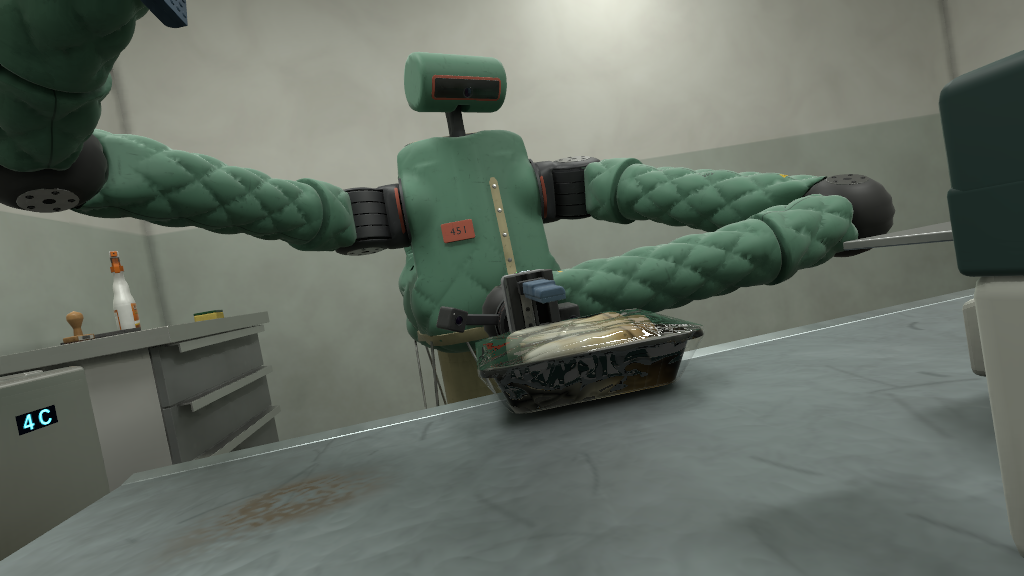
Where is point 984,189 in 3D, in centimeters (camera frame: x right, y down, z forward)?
(8.5, -1.8, 8.6)

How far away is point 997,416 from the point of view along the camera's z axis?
92 mm

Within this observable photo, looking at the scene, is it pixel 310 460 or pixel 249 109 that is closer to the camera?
pixel 310 460

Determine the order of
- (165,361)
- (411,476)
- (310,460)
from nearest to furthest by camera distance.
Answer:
(411,476), (310,460), (165,361)

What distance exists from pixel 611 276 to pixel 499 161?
0.54 meters

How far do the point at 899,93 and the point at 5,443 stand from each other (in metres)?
3.84

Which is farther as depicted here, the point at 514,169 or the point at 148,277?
the point at 148,277

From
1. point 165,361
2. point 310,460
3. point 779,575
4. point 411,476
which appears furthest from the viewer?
point 165,361

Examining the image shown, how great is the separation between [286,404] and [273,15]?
1831 mm

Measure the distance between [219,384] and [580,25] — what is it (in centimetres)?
229.9

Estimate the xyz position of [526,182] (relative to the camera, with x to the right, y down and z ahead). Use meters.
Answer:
(0.031, -0.223, 1.015)

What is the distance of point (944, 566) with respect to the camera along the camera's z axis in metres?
0.11

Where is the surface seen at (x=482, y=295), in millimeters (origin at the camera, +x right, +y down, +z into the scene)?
(-60, 15, 973)

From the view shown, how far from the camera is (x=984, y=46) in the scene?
263.8 cm

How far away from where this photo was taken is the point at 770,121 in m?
2.64

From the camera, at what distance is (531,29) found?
2.44 metres

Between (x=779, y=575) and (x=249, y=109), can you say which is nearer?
(x=779, y=575)

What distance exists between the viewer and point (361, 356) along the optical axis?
2.32 m

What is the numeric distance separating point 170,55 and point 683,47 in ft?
8.23

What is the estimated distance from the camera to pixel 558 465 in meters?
0.21

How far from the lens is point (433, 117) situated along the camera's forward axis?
2.37m

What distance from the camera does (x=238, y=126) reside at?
2.23 m

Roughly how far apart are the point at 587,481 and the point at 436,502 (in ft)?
0.20
